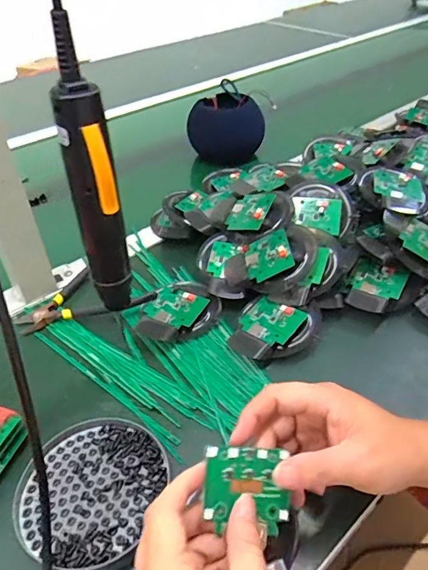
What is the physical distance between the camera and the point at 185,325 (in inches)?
19.22

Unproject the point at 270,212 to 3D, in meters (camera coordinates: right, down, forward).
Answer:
(0.072, -0.092, 0.573)

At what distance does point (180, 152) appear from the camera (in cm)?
83.5

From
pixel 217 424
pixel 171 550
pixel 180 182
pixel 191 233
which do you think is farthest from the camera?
pixel 180 182

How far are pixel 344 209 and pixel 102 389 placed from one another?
1.150 ft

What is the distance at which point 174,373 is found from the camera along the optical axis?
462 millimetres

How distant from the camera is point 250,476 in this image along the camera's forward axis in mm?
309

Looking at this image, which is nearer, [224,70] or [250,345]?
[250,345]

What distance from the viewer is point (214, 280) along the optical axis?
1.759 ft

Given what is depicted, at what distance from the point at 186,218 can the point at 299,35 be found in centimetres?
146.1

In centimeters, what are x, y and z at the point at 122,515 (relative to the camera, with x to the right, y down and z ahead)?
(-6.8, 17.2, 34.8)

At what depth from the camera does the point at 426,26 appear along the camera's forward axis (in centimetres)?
196.9

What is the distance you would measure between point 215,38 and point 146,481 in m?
1.608

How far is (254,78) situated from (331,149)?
0.821 m

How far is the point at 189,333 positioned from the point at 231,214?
0.172 m

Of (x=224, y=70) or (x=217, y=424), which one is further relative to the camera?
(x=224, y=70)

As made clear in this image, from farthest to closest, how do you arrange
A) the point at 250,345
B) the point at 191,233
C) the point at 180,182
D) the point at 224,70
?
the point at 224,70 > the point at 180,182 > the point at 191,233 > the point at 250,345

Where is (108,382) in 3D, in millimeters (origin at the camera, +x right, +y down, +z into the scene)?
(-103, 95, 455)

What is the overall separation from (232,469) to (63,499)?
0.473ft

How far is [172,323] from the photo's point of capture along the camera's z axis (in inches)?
19.33

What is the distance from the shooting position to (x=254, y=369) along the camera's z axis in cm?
45.2

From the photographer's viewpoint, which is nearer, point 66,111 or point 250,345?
point 66,111

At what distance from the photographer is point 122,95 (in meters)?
1.883
